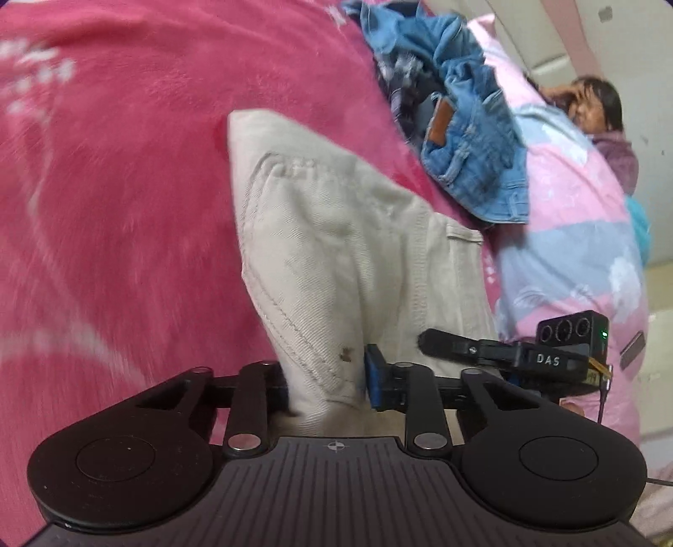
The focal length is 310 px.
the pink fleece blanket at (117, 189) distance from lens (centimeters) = 12.2
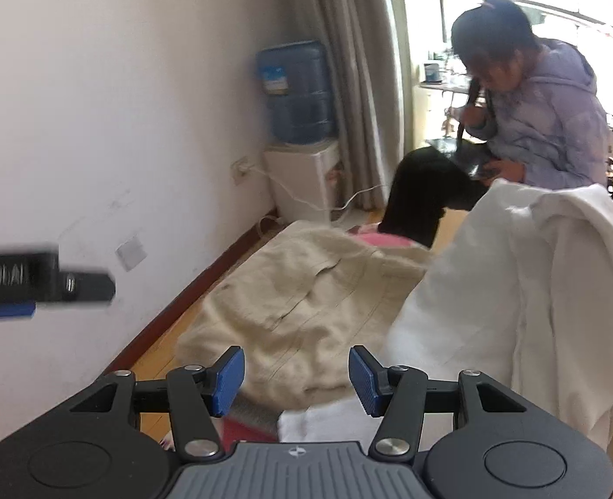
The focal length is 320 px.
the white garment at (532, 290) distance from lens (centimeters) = 16.7
